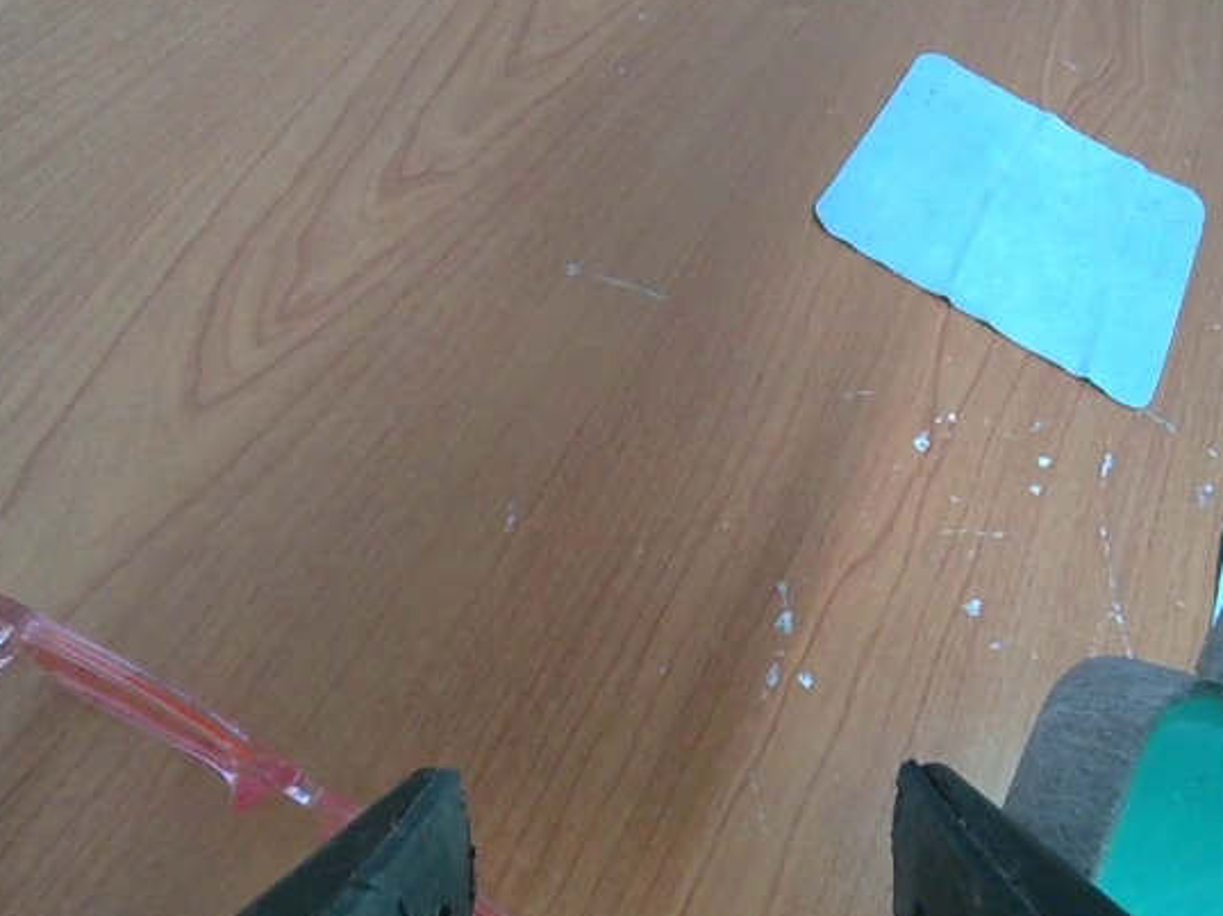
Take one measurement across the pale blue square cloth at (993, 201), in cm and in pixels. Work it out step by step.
Physical span ≈ 14.0 cm
Edges: (869, 131), (1179, 308)
Apparent span = √((1179 - 869)² + (308 - 131)²) = 357 px
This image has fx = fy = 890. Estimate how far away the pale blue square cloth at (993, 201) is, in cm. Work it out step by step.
Depth = focal length · physical span / apparent span = 890 · 14.0 / 357 = 34.9 cm
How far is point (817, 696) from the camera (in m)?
0.237
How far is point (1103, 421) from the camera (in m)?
0.308
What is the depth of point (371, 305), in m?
0.262
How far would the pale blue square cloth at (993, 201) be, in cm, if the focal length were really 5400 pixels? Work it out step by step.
Depth = focal length · physical span / apparent span = 5400 · 14.0 / 357 = 211.8 cm
